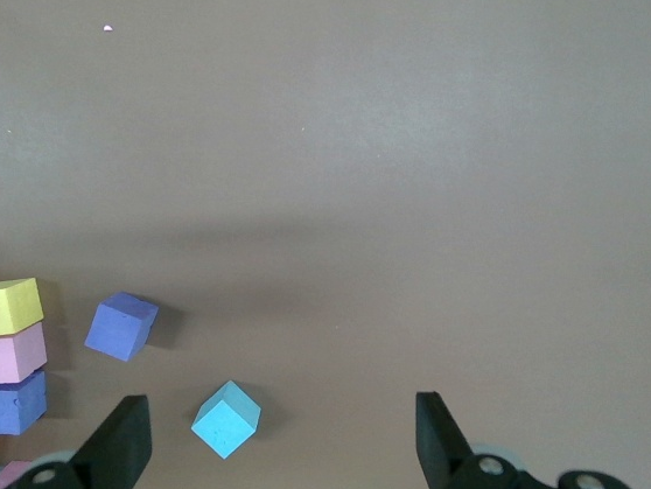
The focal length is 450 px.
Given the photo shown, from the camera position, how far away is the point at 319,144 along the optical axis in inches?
22.63

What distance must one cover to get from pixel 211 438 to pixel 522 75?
1.985ft

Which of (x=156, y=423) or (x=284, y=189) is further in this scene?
(x=156, y=423)

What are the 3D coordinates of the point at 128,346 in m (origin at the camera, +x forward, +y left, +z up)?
(0.558, 0.246, -0.127)

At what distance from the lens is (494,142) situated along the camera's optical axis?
57.5cm

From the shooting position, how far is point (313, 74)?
1.835 ft

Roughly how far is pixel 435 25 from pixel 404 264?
0.991 feet

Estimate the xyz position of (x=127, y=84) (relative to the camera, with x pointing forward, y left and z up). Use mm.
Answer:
(560, 252, 203)

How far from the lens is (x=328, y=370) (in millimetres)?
627

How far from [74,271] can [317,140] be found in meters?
0.374

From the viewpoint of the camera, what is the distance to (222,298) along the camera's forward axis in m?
0.610

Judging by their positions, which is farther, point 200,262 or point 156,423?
point 156,423

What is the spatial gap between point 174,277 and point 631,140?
618 millimetres

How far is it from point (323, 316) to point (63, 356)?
1.217 feet

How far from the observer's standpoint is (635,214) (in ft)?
1.936

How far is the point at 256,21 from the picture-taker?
54.8cm

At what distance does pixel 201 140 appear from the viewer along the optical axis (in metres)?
0.573

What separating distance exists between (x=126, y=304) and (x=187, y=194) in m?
0.163

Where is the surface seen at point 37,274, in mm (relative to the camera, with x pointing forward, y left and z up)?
(604, 394, -42)

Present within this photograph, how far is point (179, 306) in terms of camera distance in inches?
24.09

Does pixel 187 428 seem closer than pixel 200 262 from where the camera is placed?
No
